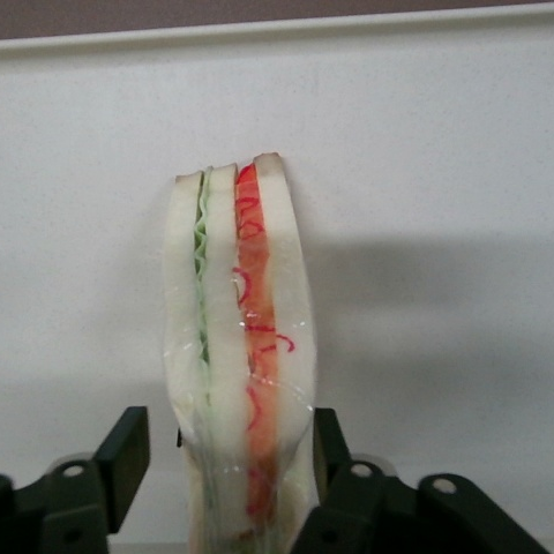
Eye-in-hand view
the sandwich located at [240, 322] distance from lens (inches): 5.7
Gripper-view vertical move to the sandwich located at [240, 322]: up
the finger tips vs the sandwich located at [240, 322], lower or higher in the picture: lower
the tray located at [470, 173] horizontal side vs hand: right
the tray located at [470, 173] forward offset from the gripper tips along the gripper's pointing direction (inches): 1.7
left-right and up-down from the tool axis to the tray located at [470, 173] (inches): 3.9 right and 3.7 up
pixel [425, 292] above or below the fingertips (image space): above
